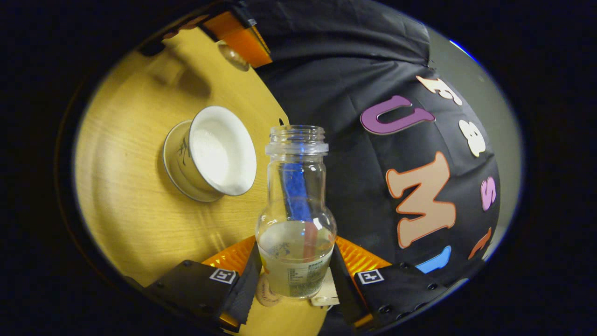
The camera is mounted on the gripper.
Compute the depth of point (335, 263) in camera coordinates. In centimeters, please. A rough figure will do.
10

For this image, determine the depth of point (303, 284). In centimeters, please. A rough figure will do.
9

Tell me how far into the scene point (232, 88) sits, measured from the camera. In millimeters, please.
303

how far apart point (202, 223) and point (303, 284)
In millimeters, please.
134

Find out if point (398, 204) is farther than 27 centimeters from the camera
Yep.

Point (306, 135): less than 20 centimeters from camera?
Yep.

